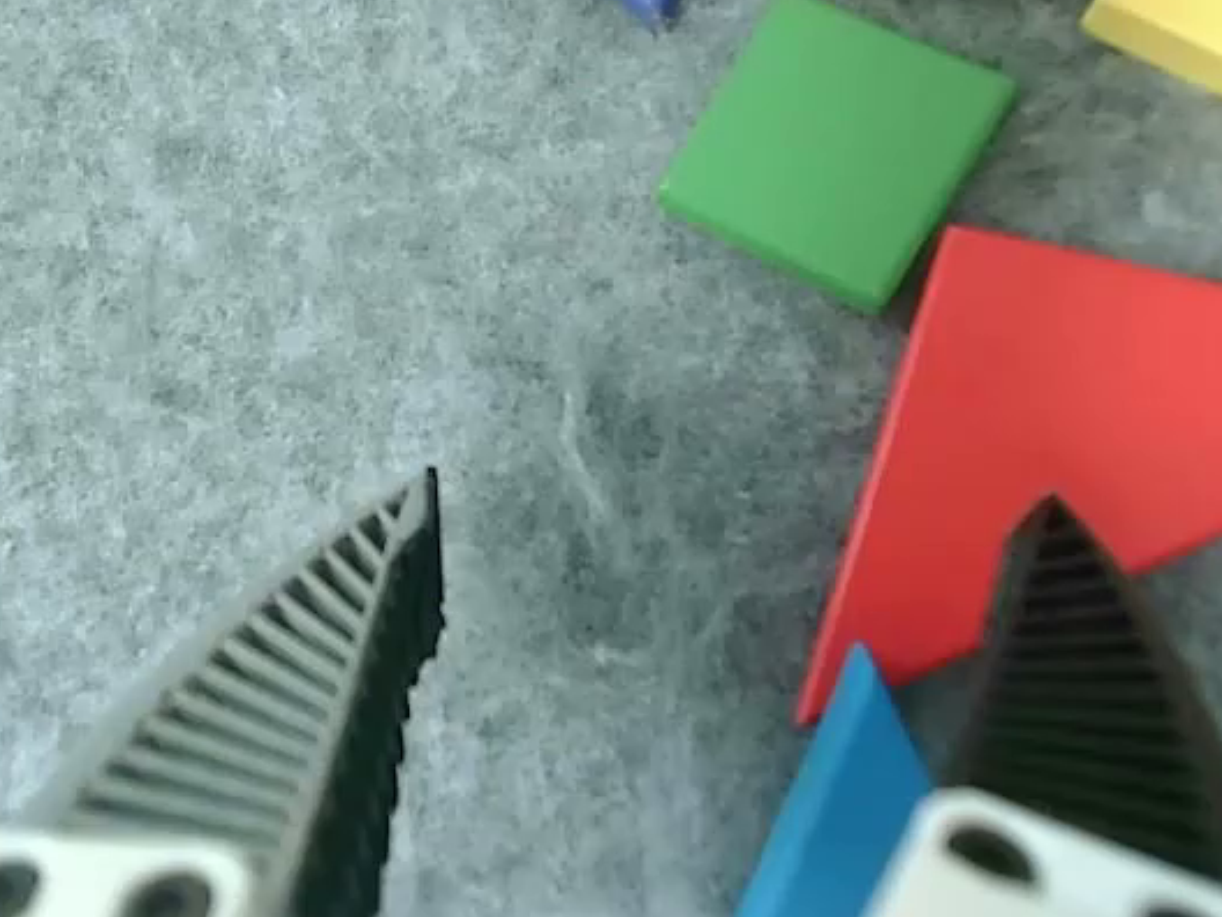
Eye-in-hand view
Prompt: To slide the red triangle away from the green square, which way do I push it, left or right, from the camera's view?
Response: right

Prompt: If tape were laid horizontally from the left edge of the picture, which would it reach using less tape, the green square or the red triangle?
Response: the green square

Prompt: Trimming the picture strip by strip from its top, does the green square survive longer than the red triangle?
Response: no

